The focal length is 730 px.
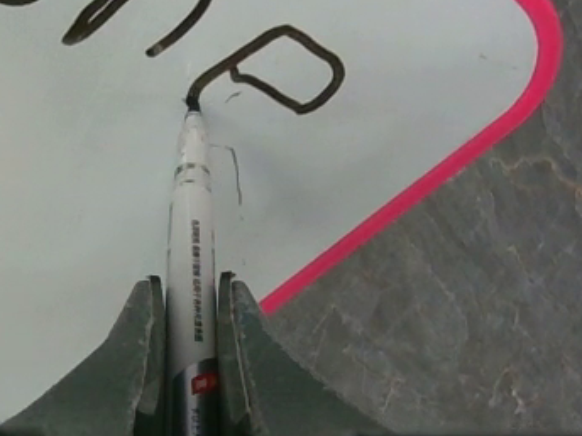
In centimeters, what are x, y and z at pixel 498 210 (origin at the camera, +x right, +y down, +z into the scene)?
(12.7, -0.5, 47.2)

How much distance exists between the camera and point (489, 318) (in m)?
0.479

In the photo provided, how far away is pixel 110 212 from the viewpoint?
203 mm

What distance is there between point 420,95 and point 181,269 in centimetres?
8.3

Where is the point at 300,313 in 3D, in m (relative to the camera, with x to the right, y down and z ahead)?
(0.004, 0.053, 0.406)

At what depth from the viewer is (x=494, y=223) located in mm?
472

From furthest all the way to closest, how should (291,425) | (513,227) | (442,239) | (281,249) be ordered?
(513,227) > (442,239) > (281,249) > (291,425)

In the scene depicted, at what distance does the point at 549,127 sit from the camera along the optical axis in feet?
1.593

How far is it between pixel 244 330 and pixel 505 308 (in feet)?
1.315

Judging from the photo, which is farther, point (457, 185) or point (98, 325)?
point (457, 185)

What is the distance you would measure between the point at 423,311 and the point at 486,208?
7.6 cm

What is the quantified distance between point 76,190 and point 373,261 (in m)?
0.254

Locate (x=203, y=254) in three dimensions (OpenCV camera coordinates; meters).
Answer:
(-0.017, 0.007, 0.144)

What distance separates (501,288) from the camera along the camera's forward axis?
1.577 feet

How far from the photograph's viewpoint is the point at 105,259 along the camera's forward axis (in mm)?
214

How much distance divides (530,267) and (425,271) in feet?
0.282

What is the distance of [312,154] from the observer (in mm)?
197

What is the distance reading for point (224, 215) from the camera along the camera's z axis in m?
0.206

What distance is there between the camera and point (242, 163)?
0.645ft

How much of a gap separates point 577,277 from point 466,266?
0.099m

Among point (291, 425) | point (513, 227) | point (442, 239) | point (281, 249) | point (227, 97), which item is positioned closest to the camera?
point (291, 425)

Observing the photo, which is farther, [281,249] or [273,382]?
[281,249]

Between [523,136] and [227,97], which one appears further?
[523,136]
